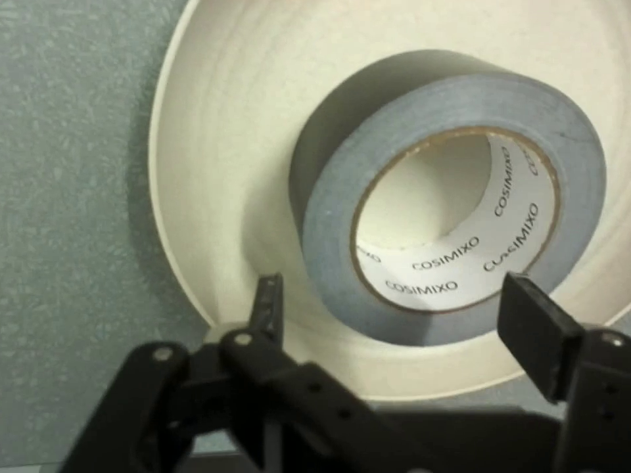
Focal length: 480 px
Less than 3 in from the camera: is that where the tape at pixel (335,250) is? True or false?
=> false
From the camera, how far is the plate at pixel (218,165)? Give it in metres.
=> ~0.200 m
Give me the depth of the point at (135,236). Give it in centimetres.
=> ~22.7 cm
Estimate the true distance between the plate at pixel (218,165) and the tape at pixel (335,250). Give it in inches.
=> ~2.6 in
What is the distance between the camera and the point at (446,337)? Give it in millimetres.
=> ~201 mm
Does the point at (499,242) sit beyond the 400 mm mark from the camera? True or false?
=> false
